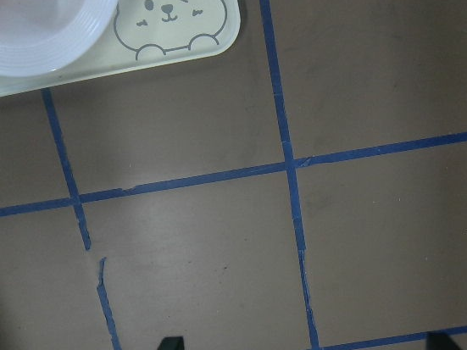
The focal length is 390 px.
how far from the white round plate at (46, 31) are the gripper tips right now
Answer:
40.8 cm
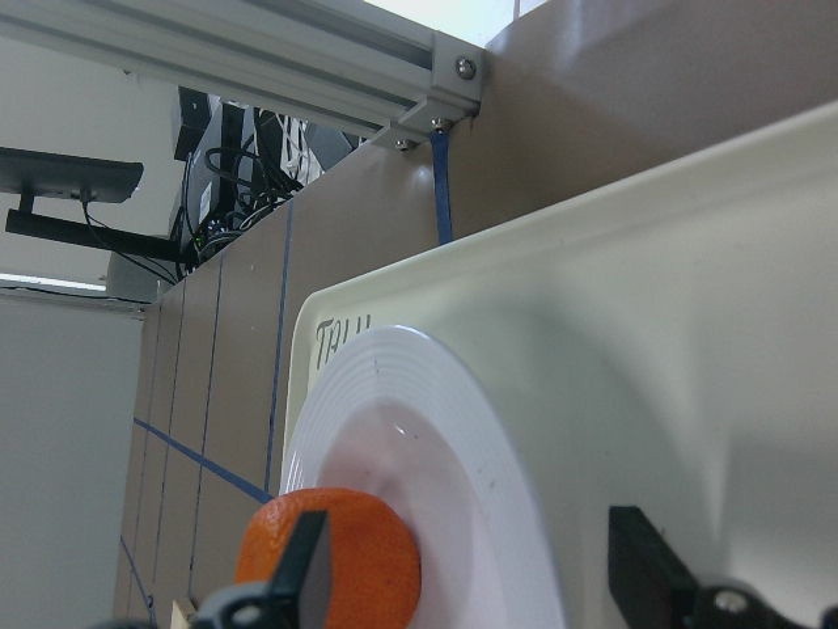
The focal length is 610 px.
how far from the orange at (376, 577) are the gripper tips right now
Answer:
10.0 cm
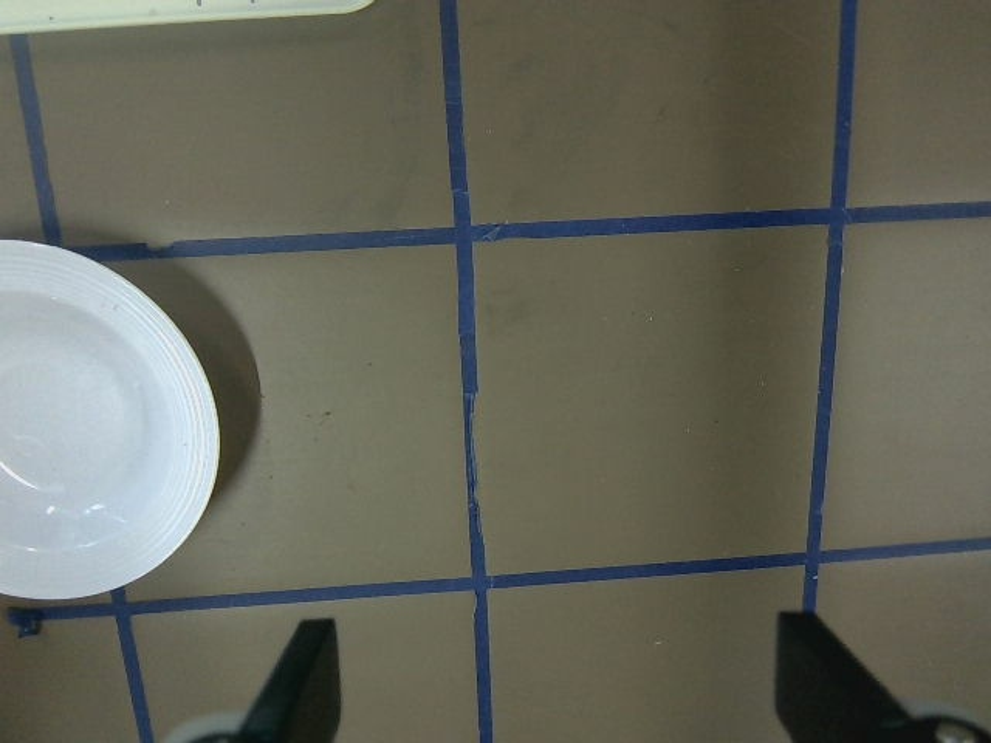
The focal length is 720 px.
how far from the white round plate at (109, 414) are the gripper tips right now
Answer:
39.1 cm
